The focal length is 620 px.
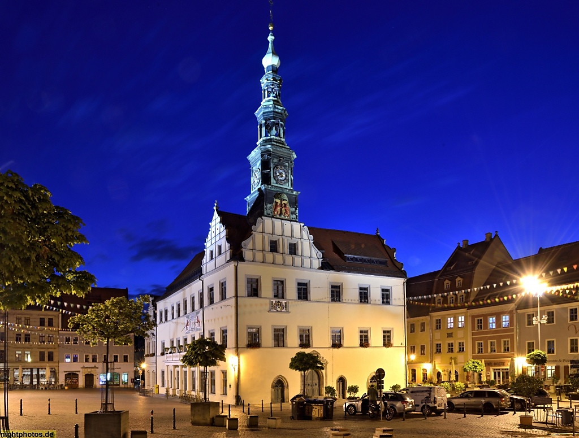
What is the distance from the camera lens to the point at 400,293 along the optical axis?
56.8 meters

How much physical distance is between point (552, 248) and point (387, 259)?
1888 cm

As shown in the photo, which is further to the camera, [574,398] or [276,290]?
[276,290]

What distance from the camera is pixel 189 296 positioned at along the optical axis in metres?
57.5

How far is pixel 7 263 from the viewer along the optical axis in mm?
15148

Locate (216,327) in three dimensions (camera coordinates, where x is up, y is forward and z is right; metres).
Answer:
(-8.64, 49.44, -5.78)

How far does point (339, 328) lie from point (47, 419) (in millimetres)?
25725

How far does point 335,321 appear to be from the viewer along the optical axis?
5191 centimetres

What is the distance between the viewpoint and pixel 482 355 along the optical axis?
209 ft

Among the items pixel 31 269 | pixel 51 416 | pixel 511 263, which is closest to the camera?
pixel 31 269

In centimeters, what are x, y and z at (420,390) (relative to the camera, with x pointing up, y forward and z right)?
(-996, 3612, 761)

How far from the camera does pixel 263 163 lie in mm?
55750

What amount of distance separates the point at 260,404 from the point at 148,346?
3445 cm

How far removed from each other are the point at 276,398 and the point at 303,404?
1482 cm

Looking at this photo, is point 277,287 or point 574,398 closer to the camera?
point 574,398

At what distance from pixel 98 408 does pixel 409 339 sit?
4335cm

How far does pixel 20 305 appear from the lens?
16.6m

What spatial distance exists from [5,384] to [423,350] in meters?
57.6

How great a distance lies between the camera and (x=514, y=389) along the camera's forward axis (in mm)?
40812

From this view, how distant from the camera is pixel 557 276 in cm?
5878

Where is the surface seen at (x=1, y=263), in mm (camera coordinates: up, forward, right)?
(-1079, 15195, -7048)

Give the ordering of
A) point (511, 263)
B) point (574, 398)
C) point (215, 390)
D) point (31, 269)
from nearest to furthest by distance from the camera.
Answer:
point (31, 269)
point (574, 398)
point (215, 390)
point (511, 263)

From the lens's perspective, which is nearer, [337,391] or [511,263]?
[337,391]
